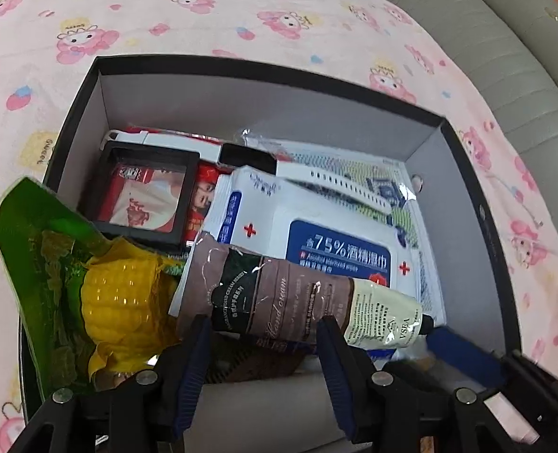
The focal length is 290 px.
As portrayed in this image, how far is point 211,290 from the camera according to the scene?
0.401ft

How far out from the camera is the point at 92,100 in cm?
14.5

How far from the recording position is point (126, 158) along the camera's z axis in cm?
18.1

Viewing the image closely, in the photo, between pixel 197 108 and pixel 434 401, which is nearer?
pixel 434 401

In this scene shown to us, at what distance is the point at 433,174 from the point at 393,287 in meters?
0.143

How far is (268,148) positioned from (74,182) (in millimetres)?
148

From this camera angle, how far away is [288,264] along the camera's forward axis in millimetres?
136

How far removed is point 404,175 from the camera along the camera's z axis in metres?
0.274

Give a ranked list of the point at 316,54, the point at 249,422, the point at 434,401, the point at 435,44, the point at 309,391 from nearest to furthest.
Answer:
the point at 434,401 < the point at 249,422 < the point at 309,391 < the point at 316,54 < the point at 435,44

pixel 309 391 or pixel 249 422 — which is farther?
pixel 309 391

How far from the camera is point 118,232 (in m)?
0.149

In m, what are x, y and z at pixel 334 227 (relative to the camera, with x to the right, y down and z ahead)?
(0.034, 0.000, 0.180)

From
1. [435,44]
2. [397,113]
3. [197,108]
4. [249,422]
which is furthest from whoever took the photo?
[435,44]

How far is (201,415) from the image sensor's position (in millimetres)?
92

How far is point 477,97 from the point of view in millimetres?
455

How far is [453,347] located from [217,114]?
0.225 metres

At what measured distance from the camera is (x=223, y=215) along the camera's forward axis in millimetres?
153

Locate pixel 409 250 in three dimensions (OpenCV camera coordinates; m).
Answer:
(0.100, 0.017, 0.208)

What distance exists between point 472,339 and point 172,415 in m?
0.239

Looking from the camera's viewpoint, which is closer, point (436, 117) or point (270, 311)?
point (270, 311)

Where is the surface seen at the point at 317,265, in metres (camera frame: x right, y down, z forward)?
(0.022, 0.022, 0.160)

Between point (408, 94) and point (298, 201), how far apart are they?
0.327 meters

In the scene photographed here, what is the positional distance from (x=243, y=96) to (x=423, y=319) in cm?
19.0
